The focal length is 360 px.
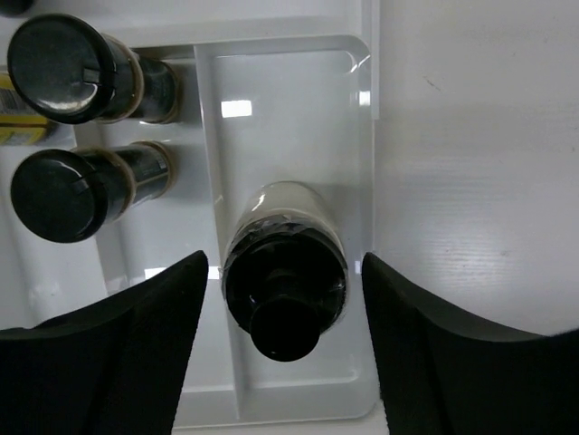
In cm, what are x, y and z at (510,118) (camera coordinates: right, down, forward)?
(15.2, -6.9, 25.1)

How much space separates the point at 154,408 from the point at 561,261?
30.8 centimetres

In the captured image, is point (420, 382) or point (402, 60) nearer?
point (420, 382)

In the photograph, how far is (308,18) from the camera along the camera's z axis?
0.232 meters

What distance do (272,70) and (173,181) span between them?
0.103 meters

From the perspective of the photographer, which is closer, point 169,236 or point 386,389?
point 386,389

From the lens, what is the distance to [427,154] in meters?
0.256

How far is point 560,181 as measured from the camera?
26.2 centimetres

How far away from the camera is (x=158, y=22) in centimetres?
23.1

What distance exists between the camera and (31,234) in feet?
0.857

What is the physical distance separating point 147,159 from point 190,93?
0.060 metres

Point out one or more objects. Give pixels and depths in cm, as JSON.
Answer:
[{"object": "black-capped pale jar", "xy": [285, 273], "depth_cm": 14.0}, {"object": "dark-filled jar", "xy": [73, 68], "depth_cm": 13.6}]

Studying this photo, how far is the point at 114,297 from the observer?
3.76 inches

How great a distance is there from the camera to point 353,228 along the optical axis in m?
0.266

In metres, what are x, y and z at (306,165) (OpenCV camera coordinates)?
(0.006, -0.035, 0.254)

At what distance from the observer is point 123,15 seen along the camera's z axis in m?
0.230

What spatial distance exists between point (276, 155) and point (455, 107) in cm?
13.1

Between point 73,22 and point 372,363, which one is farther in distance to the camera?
point 372,363
